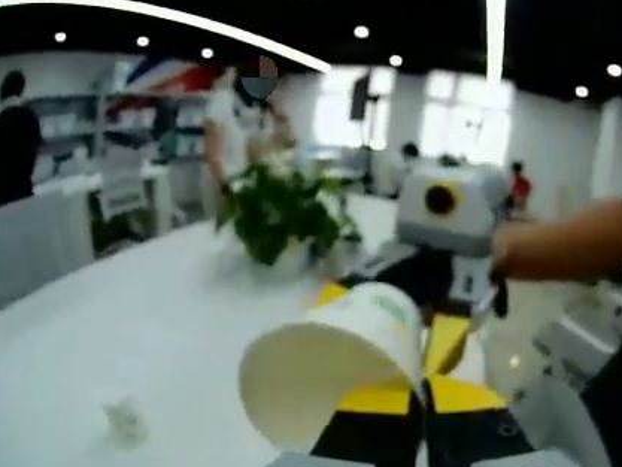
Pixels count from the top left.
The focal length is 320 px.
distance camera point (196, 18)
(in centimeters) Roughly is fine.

317cm

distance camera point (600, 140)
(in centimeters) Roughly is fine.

345cm

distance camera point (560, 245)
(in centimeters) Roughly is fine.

27cm

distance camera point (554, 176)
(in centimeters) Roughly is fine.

421cm

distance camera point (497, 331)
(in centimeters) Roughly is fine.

182cm

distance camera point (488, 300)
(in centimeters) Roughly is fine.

18cm

